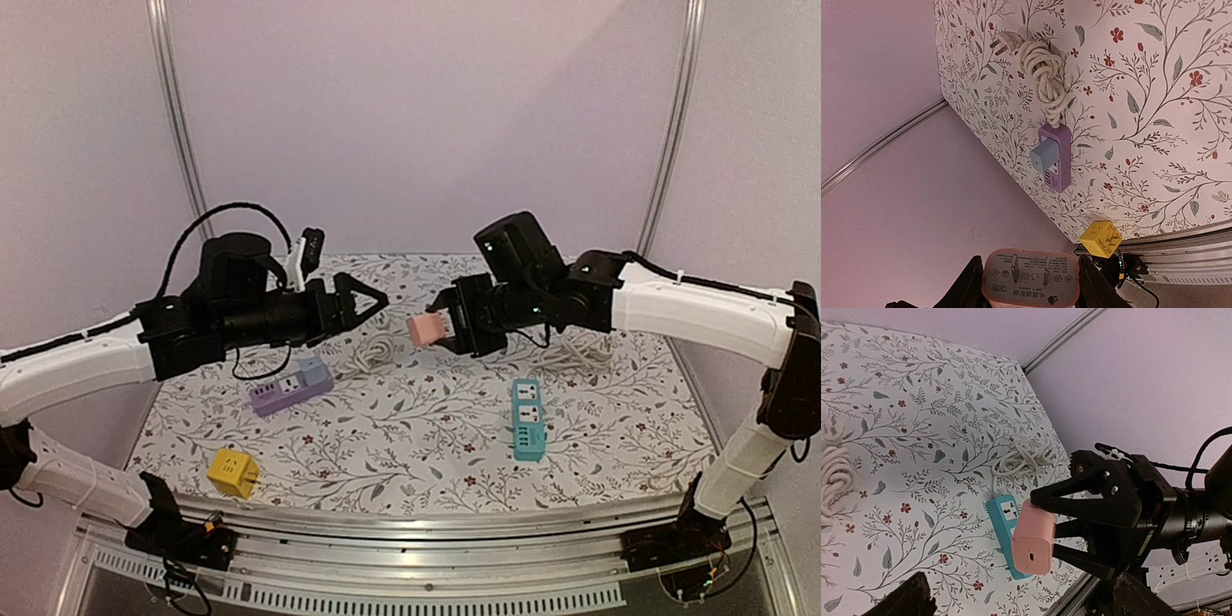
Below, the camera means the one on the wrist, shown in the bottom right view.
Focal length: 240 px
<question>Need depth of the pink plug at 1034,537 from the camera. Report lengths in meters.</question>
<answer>approx. 0.15 meters</answer>
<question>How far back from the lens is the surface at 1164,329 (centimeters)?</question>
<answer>approx. 59 centimeters</answer>
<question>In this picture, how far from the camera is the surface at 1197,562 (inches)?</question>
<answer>approx. 15 inches</answer>
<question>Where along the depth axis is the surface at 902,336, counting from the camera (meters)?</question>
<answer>approx. 0.48 meters</answer>
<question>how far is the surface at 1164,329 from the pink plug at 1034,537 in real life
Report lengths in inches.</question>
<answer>approx. 30 inches</answer>
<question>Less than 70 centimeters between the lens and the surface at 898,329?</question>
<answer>yes</answer>
